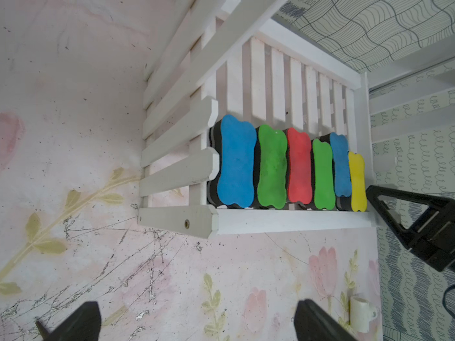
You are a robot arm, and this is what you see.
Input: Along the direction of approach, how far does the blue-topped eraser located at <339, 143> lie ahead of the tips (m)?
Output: 0.194 meters.
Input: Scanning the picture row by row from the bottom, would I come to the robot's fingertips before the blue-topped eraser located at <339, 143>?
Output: Yes.
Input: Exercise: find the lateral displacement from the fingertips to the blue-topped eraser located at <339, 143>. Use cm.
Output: Should be 17.0 centimeters to the right.
